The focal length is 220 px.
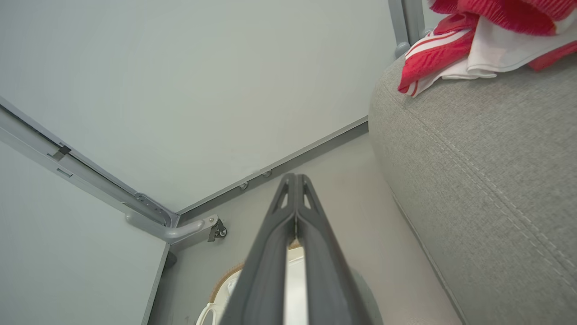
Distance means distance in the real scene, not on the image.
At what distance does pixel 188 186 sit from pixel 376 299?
26.77 inches

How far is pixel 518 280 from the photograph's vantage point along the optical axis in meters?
0.15

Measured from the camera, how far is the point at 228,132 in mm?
684

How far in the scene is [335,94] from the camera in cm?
64.2

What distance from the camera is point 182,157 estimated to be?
72.4 cm

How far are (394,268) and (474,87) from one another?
37.9cm

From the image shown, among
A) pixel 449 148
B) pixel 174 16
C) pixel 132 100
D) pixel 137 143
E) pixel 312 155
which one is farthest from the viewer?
pixel 312 155

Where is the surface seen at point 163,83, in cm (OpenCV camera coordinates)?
(-32.7, -20.6, 57.0)

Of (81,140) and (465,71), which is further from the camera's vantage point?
(81,140)

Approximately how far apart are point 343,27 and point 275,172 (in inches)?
20.99

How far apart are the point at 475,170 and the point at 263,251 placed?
209 millimetres

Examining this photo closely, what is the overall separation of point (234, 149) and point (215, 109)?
0.15m

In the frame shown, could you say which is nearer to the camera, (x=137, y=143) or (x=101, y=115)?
(x=101, y=115)

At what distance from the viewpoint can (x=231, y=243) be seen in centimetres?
74.1

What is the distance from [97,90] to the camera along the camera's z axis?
55.8cm

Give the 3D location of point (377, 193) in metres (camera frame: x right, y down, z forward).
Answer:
(0.236, 0.083, 0.583)

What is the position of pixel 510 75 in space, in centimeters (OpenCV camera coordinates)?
(20.7, -8.1, 19.5)

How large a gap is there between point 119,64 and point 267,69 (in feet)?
1.20

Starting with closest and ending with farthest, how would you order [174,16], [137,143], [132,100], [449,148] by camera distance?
[449,148] → [174,16] → [132,100] → [137,143]

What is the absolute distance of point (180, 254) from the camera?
84.0cm

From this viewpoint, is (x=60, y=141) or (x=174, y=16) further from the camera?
(x=60, y=141)

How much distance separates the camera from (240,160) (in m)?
0.76

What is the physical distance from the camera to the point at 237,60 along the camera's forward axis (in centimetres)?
55.8
